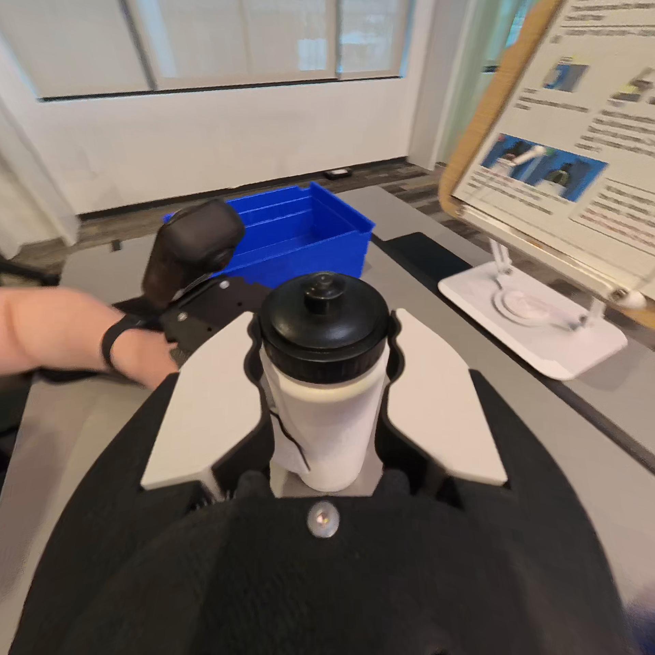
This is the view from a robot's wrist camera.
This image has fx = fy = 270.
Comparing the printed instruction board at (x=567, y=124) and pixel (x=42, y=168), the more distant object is pixel (x=42, y=168).
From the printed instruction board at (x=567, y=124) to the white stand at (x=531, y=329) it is 247 mm.
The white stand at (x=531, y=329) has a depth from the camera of 399 mm.
